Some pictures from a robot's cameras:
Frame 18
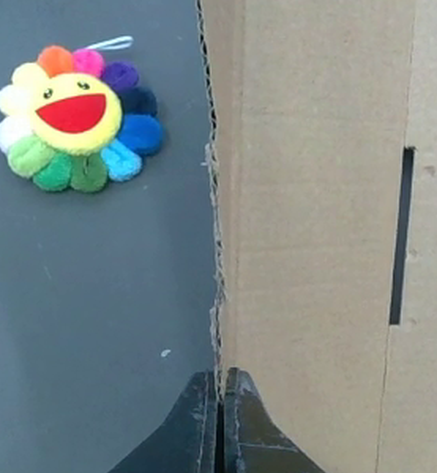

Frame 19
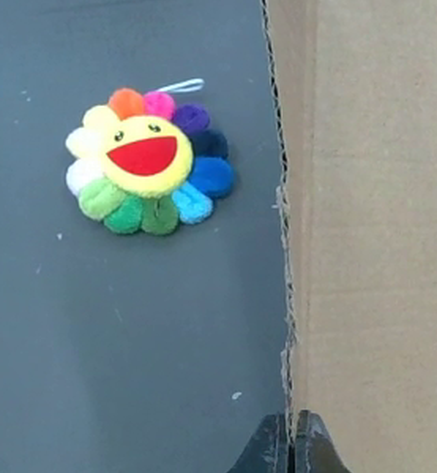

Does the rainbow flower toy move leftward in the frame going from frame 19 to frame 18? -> yes
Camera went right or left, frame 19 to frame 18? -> right
